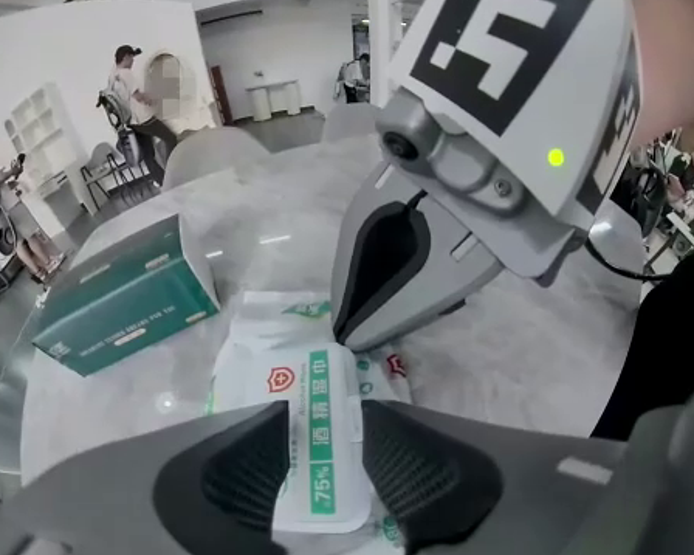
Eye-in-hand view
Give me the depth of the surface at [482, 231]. The depth is 9 centimetres.
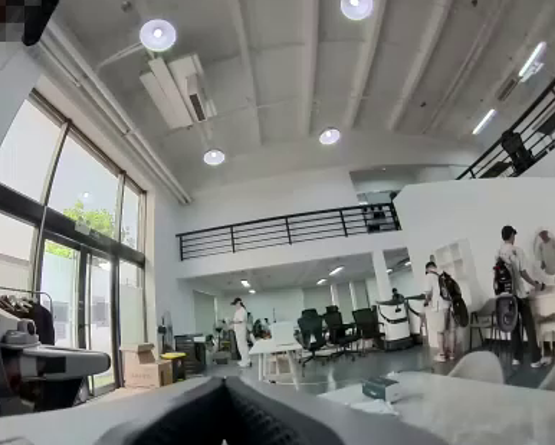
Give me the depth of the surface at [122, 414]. The depth is 4 centimetres.
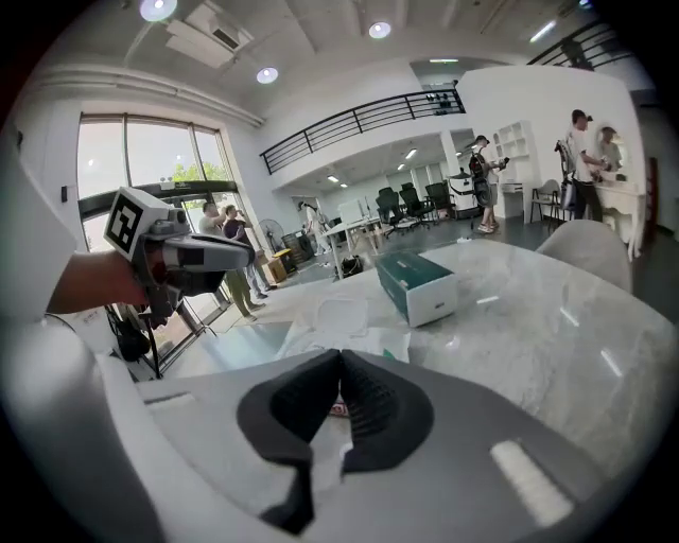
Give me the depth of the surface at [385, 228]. The depth is 431 centimetres.
